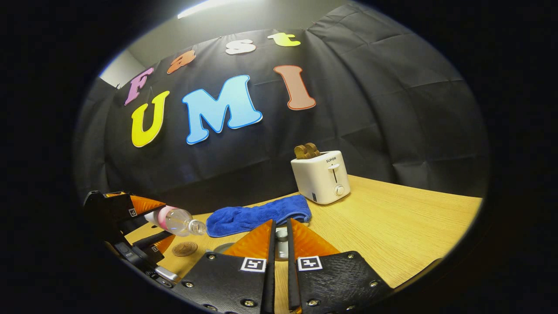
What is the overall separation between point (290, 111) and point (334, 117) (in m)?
0.239

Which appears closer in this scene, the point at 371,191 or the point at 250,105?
the point at 371,191

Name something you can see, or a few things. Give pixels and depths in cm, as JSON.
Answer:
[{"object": "teapot lid", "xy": [281, 244], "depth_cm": 10.1}]

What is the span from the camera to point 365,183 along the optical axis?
16.65 inches

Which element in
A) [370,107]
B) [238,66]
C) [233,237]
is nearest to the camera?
[233,237]

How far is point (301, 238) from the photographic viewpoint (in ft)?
0.326

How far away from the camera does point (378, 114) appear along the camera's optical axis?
0.485 meters

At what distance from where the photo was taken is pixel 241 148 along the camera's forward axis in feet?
1.882

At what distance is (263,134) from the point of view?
0.592 meters

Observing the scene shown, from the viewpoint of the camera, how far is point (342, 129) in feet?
2.127

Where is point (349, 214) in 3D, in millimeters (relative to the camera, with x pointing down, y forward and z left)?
(142, 275, -166)

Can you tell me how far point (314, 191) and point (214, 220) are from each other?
32.5cm

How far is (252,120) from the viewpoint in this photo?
58.4 cm

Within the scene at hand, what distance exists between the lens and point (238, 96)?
587 mm

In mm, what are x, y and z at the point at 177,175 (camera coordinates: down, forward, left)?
(73, 525, 473)

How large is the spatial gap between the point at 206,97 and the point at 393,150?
0.929 metres

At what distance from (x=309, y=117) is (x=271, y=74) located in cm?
35.0

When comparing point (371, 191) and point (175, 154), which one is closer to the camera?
point (371, 191)
